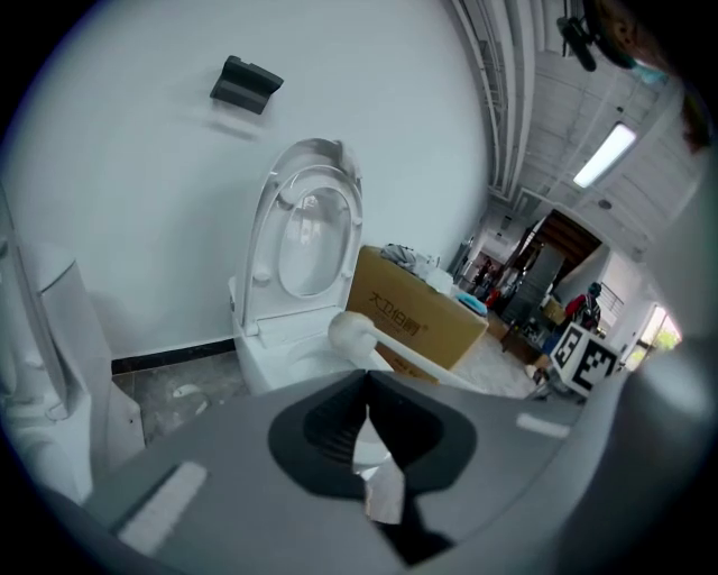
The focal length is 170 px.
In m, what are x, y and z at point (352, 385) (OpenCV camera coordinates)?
(-0.006, 0.056, 0.088)

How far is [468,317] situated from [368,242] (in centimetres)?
73.0

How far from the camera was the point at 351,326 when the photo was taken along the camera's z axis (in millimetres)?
327

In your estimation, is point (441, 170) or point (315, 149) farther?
point (441, 170)

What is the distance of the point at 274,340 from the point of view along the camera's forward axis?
16.81 inches

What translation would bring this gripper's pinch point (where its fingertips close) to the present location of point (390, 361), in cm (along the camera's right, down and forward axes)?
(15.4, 38.2, 83.7)

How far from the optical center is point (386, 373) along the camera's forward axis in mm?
97

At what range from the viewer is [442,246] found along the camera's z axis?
2282 mm

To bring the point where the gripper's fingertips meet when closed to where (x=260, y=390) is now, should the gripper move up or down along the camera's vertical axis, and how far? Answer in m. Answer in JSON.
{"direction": "down", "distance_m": 0.244}

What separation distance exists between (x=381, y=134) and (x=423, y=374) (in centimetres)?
127.0

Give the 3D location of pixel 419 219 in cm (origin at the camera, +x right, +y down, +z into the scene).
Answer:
(48.7, -59.8, 139.1)

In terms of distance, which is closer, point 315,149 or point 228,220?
point 315,149

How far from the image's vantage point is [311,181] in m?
0.370

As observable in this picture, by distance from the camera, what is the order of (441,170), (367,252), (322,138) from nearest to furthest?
(322,138), (367,252), (441,170)

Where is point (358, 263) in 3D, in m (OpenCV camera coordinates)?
(-0.032, -0.152, 1.053)

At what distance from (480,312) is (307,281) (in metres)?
0.829

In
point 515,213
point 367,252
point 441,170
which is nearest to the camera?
point 367,252

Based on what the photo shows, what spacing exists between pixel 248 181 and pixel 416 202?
3.816ft

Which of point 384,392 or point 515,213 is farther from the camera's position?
point 515,213

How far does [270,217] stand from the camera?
34.0 cm

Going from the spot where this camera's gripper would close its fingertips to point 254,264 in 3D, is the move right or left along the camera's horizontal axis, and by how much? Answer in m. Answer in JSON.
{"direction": "left", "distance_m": 0.261}

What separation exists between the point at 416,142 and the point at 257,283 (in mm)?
1186

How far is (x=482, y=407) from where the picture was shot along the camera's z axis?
0.052 metres

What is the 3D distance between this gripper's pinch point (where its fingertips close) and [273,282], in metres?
0.393

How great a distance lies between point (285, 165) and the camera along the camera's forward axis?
1.073 ft

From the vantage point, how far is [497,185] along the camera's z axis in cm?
265.3

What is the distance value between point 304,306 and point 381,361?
0.318 m
